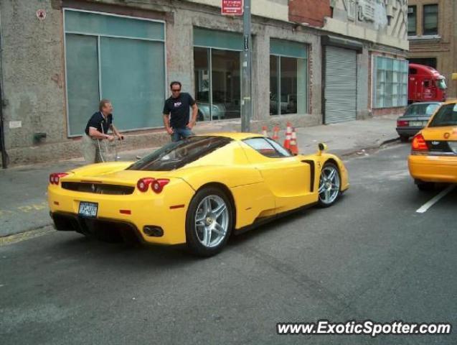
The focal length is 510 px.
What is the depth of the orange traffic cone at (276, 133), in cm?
1327.3
